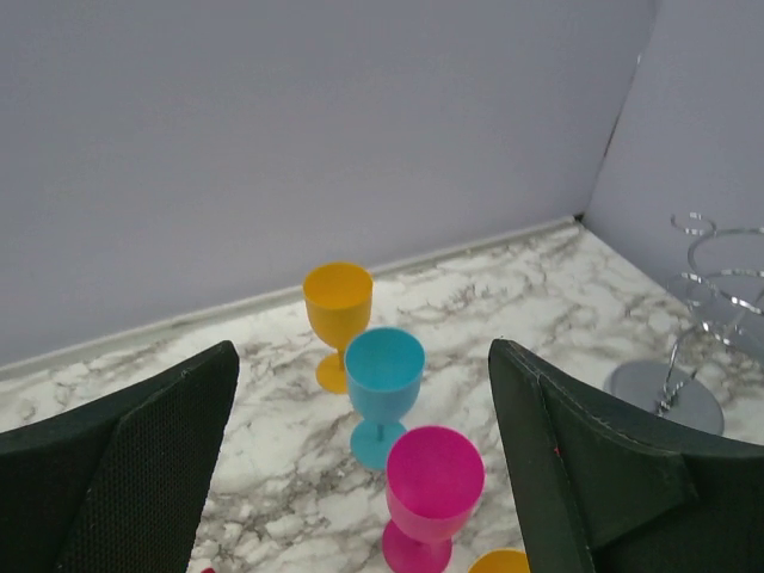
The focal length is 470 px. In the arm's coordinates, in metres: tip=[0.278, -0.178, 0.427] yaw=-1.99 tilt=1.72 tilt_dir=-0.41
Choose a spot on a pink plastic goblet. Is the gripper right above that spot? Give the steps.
Pink plastic goblet: at (436, 470)
Going straight down, the gripper lands: below the image
Gap right in the image ≈ 0.065 m
Gap up in the image ≈ 0.119 m
Image right, in the arm's axes = (cos(yaw), sin(yaw)) = (cos(-1.99), sin(-1.99)) = (-0.407, -0.913)
Image up, in the arm's axes = (-sin(yaw), cos(yaw)) = (0.913, -0.407)
Move = gap right × image right + gap up × image up = 0.065 × (-0.407, -0.913) + 0.119 × (0.913, -0.407) = (0.082, -0.108) m
Goal = tip + move = (0.278, -0.178) + (0.082, -0.108) = (0.360, -0.286) m
Distance to move = √(0.082² + (-0.108)²) = 0.136 m
Lined up (within 0.02 m)? 0.136 ≥ 0.02, so no
